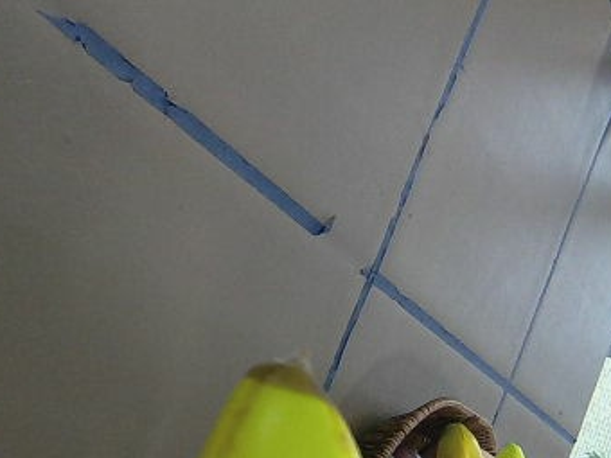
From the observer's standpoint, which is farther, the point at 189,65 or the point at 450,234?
the point at 450,234

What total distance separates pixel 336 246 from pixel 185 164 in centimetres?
17.4

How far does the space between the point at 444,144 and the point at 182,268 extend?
30.2cm

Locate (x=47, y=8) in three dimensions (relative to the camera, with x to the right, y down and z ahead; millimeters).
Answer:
(-105, -91, 336)

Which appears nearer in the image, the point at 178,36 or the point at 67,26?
the point at 67,26

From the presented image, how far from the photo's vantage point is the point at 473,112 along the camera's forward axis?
70.6 cm

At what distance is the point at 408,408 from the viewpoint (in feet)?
2.439

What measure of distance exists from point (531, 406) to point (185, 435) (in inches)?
26.50

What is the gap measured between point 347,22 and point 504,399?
0.572m

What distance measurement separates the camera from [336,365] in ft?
2.017

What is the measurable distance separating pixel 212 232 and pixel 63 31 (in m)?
0.151

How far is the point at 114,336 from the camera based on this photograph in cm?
41.2

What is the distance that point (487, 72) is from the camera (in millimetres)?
711

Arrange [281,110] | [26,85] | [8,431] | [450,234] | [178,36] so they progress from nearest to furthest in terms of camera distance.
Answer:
[26,85] → [8,431] → [178,36] → [281,110] → [450,234]

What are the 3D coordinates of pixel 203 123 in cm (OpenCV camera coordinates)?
(-5.3, -5.5, 43.3)

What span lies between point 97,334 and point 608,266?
0.943 metres

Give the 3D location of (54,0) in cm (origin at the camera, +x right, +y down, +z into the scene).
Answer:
(-10.3, -9.4, 33.8)

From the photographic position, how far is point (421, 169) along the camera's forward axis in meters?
0.653

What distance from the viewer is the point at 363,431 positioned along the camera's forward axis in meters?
0.676

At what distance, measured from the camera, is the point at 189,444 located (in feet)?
1.596

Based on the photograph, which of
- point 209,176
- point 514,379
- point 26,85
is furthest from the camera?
point 514,379

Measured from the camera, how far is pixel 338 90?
0.532 metres
